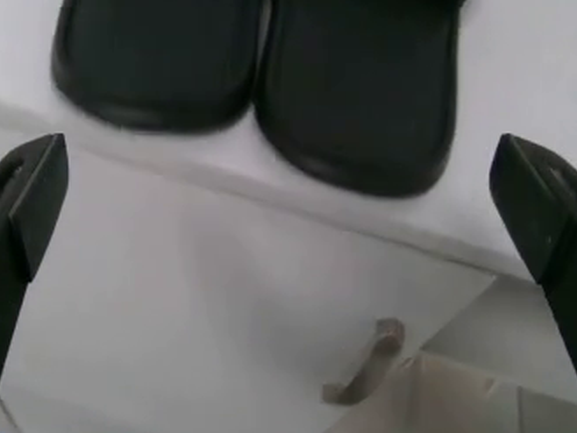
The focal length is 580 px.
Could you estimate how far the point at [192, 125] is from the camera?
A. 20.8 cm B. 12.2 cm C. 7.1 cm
A.
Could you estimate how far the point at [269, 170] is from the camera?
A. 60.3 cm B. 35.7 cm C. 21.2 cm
C.
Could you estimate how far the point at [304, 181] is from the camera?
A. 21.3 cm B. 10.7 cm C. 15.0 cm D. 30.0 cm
A.
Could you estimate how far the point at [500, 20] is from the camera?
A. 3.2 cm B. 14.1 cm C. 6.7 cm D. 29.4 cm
D.
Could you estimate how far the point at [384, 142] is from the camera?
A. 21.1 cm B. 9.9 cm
A.
